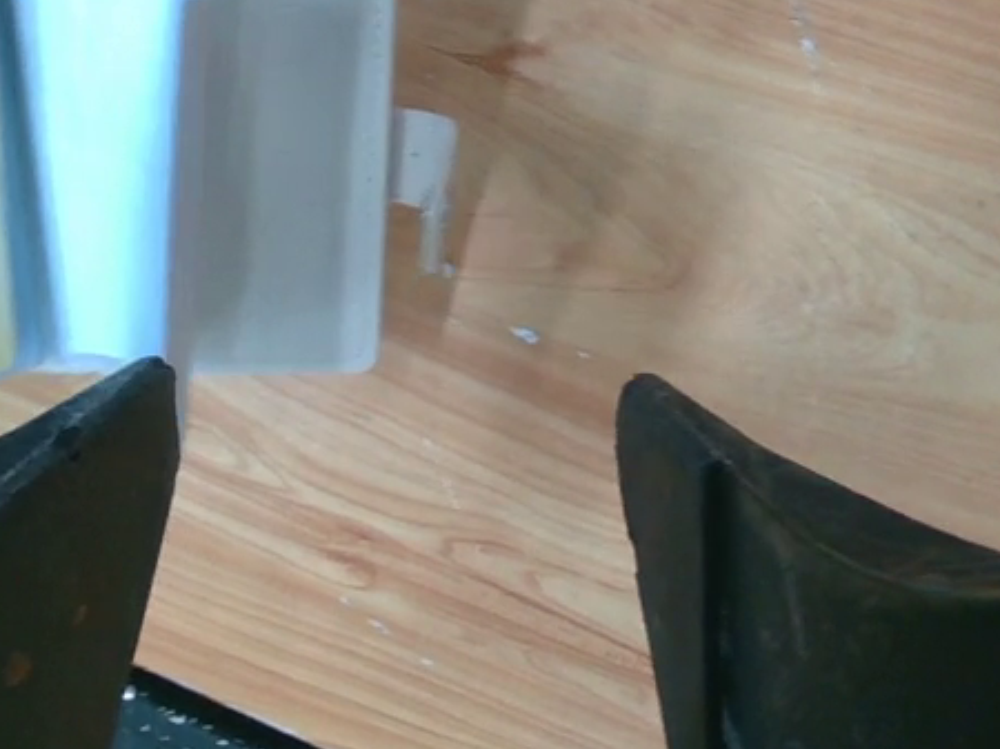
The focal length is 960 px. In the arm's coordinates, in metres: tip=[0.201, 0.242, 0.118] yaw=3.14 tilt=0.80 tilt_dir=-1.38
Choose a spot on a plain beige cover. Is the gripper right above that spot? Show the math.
Plain beige cover: at (301, 1)
Going straight down, the gripper lands at: (492, 299)
Offset right in the picture ≈ -0.026 m
Offset up in the picture ≈ 0.065 m
Picture right, in the arm's axes = (cos(yaw), sin(yaw)) = (cos(3.14), sin(3.14)) = (-1.000, 0.002)
Picture up, in the arm's axes = (-sin(yaw), cos(yaw)) = (-0.002, -1.000)
Move = offset right × picture right + offset up × picture up = -0.026 × (-1.000, 0.002) + 0.065 × (-0.002, -1.000) = (0.026, -0.065) m
Target = tip + move = (0.201, 0.242) + (0.026, -0.065) = (0.227, 0.177) m
Distance to move = √(0.026² + (-0.065)²) = 0.070 m
Lined up (within 0.02 m)? 0.070 ≥ 0.02, so no
